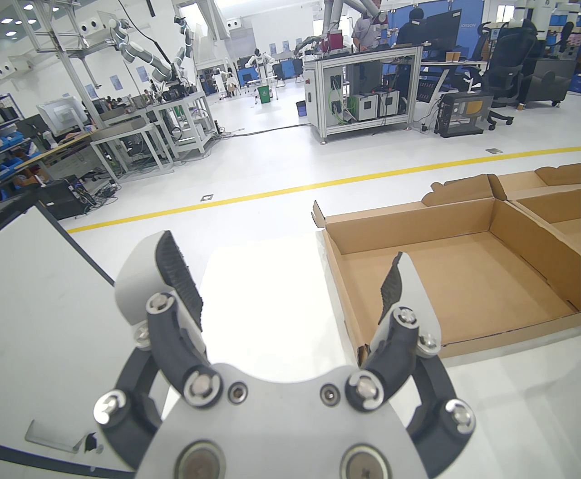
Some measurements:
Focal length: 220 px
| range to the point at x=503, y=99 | 2.591 m |
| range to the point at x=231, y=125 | 4.429 m |
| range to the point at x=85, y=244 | 2.031 m |
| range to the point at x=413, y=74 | 2.485 m |
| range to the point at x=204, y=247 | 1.675 m |
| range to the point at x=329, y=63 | 2.415 m |
